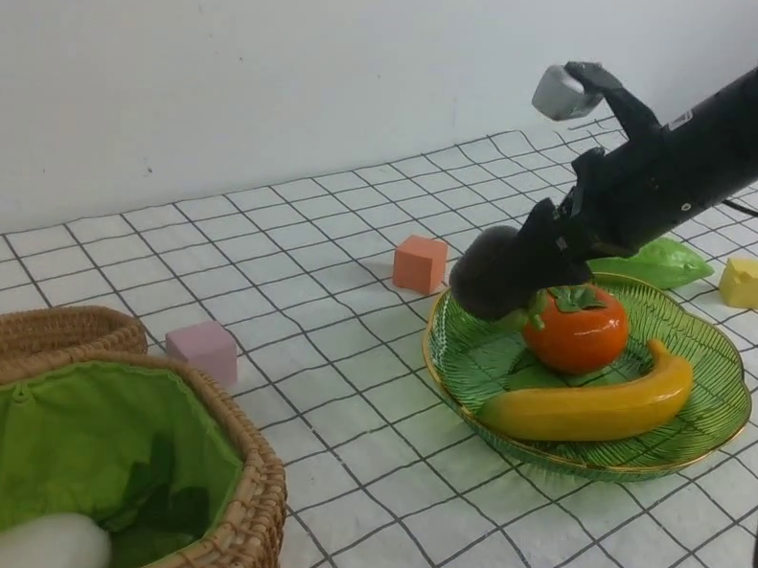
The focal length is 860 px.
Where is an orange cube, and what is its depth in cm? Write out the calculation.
Location: (419, 264)
Edges: (412, 290), (426, 236)
Size in the image = √((426 − 412)² + (290 − 236)²) = 56 px
Real size ≈ 4.8 cm
Depth = focal length × real size ÷ size in the image = 860 × 4.8 ÷ 56 = 73.7 cm
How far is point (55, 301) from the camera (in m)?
0.663
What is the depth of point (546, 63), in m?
1.051
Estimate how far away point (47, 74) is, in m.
0.692
